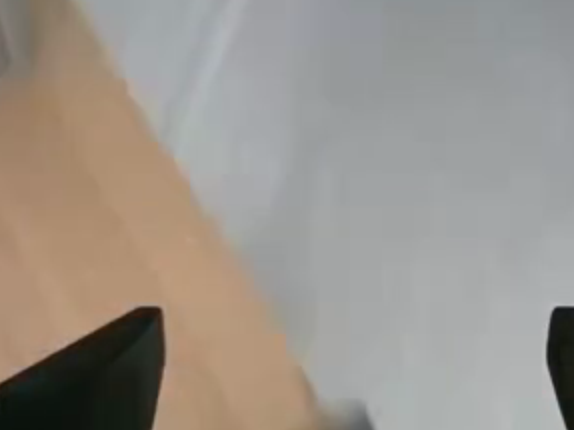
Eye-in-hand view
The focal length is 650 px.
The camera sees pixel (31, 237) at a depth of 24.5 cm.
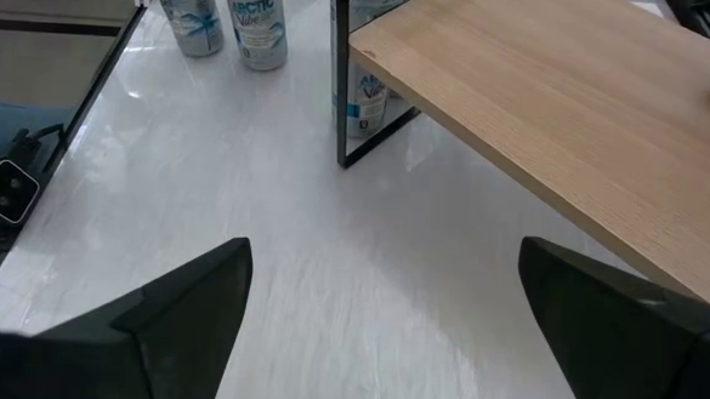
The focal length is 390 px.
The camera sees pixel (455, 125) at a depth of 23.5 cm.
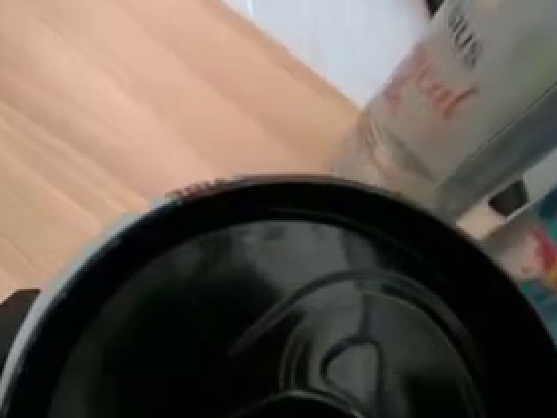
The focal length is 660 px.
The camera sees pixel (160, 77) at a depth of 28.5 cm.
